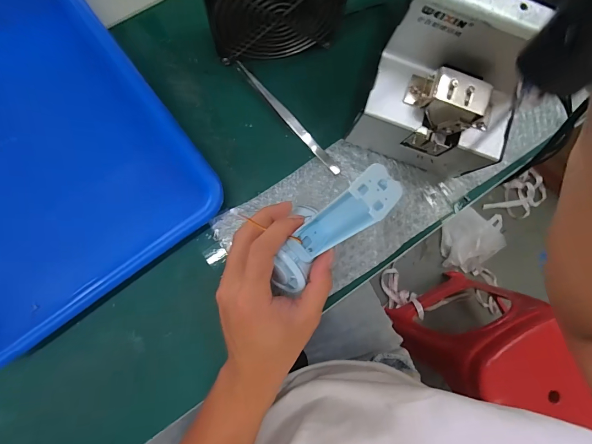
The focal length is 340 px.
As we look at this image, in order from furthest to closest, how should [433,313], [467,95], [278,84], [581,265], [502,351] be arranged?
1. [433,313]
2. [502,351]
3. [278,84]
4. [467,95]
5. [581,265]

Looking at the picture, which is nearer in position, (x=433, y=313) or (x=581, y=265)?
(x=581, y=265)

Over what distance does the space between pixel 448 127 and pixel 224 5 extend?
20.0 centimetres

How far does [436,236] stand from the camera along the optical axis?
1083mm

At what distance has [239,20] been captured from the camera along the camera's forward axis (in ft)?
0.933

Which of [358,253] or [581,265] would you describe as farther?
[358,253]

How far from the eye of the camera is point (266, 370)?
0.258 meters

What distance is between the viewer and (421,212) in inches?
13.48

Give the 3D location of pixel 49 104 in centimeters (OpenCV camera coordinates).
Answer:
(-27.5, -13.1, 38.8)

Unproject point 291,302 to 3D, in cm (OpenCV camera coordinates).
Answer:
(-0.3, 6.5, 27.1)

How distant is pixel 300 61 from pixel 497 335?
2.014 ft

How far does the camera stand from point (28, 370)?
30.5cm

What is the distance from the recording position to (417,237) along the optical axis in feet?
1.116

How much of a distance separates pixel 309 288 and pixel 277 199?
0.333 ft

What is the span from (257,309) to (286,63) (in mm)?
248

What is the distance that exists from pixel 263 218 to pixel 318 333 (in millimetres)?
253

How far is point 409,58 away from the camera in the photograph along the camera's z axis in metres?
0.268

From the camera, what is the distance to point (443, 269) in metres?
1.061

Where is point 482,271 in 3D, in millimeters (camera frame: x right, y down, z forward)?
(623, 165, 1096)

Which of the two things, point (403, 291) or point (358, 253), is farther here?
point (403, 291)

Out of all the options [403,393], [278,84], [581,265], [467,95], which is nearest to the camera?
[581,265]

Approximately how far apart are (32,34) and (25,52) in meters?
0.020

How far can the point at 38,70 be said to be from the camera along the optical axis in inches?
15.01
